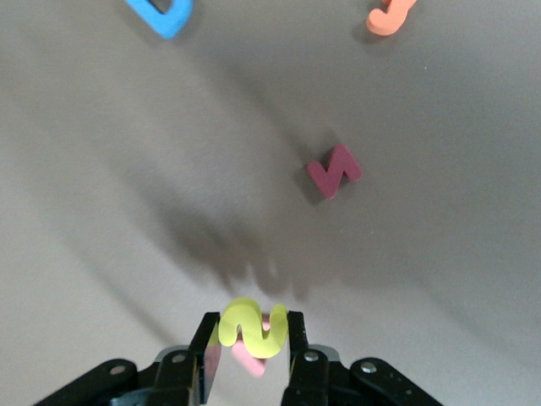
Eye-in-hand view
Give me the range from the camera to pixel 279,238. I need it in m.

Along the camera's viewing axis, pixel 279,238 is 0.187 meters out.

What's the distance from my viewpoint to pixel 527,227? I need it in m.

Pixel 527,227 has a depth from the camera of 0.181 meters.

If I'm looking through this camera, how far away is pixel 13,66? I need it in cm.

Seen from the camera, pixel 13,66 lies at a depth of 18.0 centimeters.

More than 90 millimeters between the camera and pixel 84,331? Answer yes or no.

yes

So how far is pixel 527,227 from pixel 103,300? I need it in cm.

A straight line from pixel 527,227 to pixel 103,300 would be 24.9 centimeters long.

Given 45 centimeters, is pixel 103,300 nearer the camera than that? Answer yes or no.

yes

